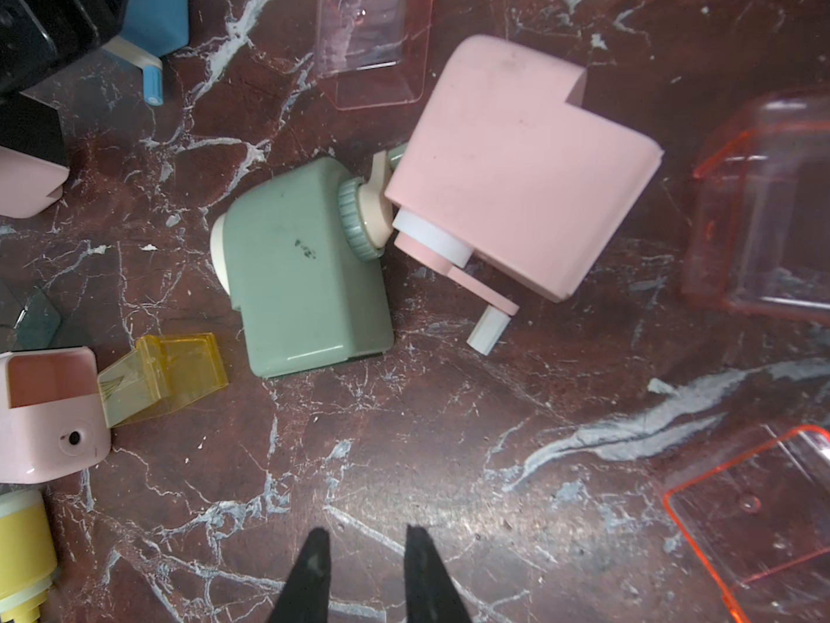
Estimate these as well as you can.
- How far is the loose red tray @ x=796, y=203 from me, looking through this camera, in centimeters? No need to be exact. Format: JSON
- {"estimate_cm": 11}
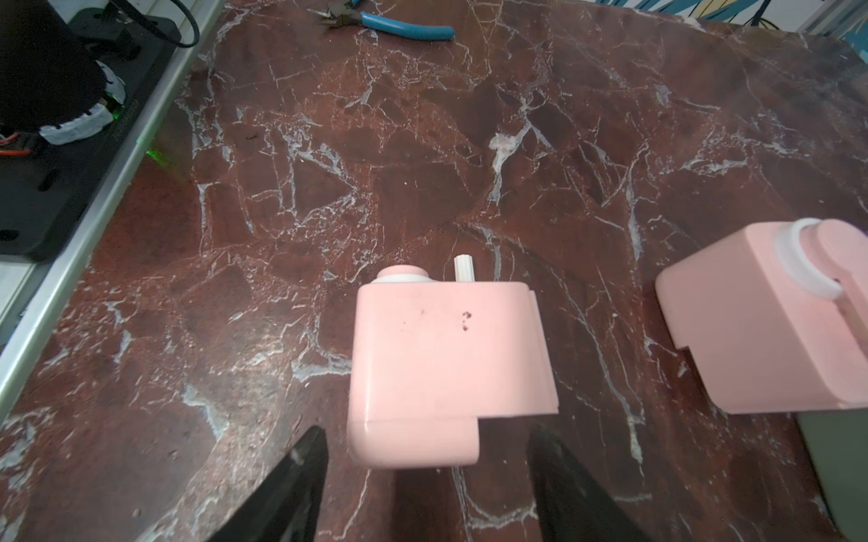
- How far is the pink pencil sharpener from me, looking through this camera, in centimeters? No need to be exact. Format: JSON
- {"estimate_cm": 12}
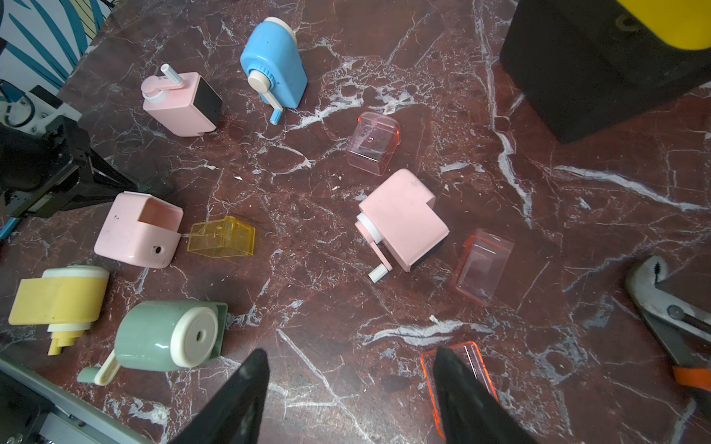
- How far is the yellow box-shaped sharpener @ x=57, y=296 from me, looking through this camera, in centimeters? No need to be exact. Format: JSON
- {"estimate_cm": 29}
